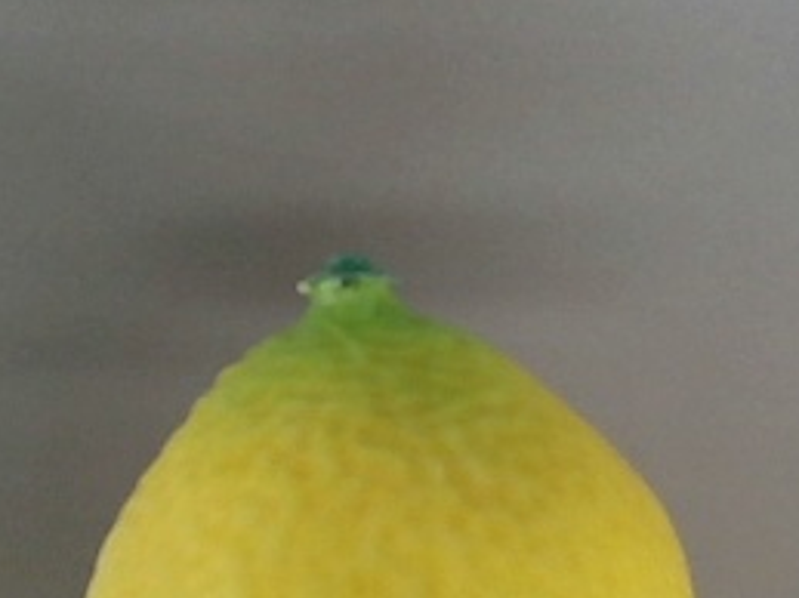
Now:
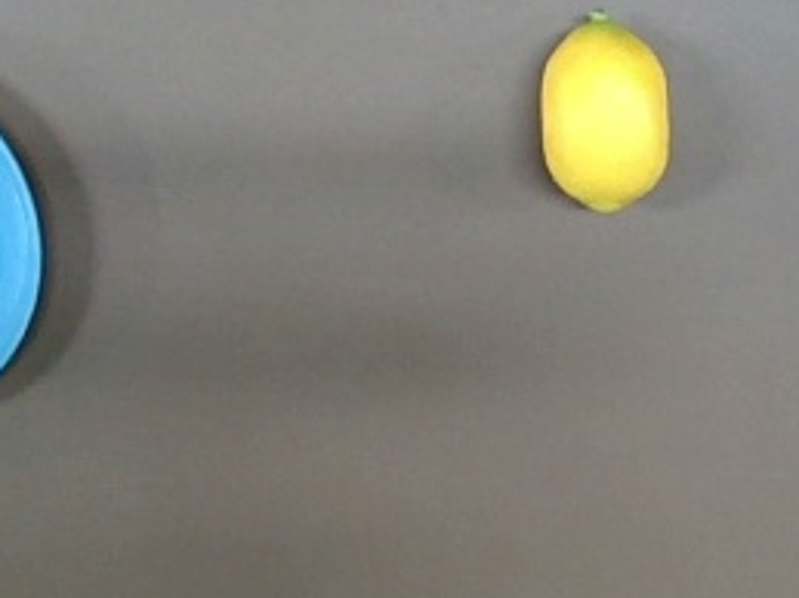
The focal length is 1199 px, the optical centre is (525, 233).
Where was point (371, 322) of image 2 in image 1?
hidden
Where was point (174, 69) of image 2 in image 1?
out of view
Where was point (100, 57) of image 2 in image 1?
out of view
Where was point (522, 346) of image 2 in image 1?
hidden
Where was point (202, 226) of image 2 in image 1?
out of view
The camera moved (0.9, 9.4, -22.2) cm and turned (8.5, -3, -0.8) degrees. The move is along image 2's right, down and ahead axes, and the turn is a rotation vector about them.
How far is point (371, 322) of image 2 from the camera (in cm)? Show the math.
Match in image 1: hidden, so can't triangulate
Estimated depth ≈ 62.4 cm
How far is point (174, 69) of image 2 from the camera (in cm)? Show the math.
Match in image 1: out of view, so can't triangulate
Estimated depth ≈ 60.5 cm
